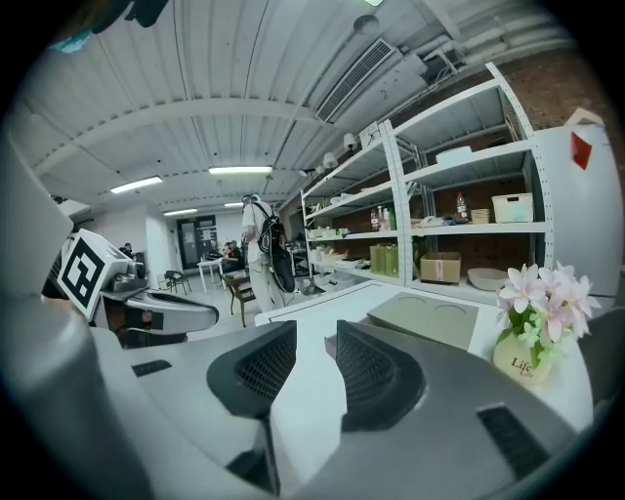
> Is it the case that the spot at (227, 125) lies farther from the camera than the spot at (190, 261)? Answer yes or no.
No.
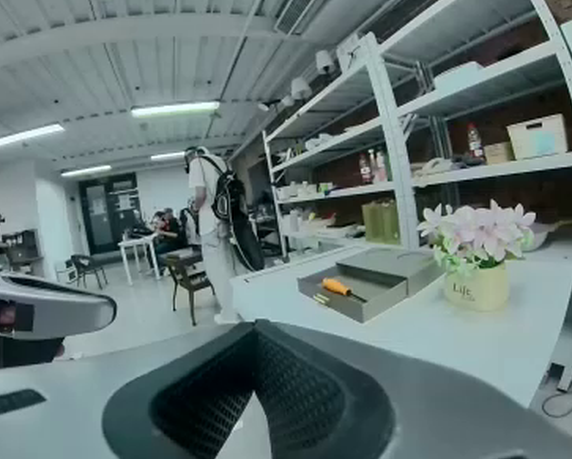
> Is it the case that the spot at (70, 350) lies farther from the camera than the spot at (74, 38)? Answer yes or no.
Yes.
